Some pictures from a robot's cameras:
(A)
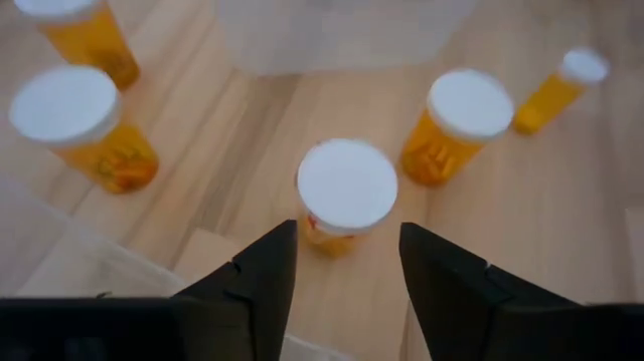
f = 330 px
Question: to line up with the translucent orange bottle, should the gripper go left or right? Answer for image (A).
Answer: Left.

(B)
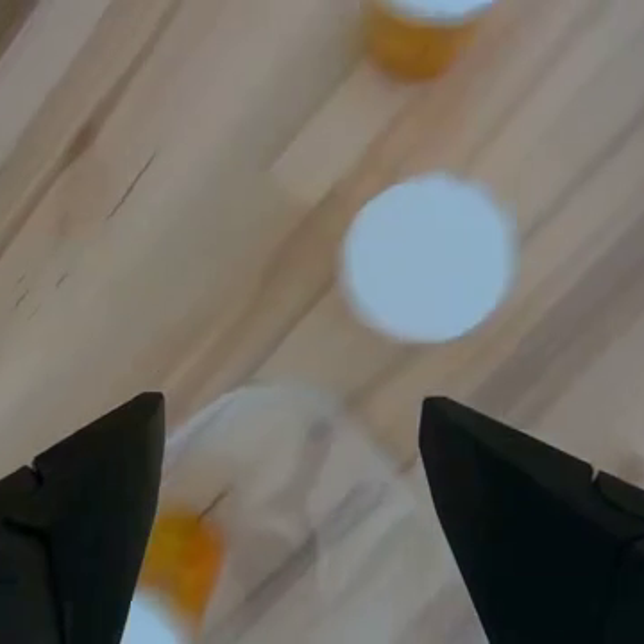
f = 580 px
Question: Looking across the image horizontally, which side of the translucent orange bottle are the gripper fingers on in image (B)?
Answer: Left.

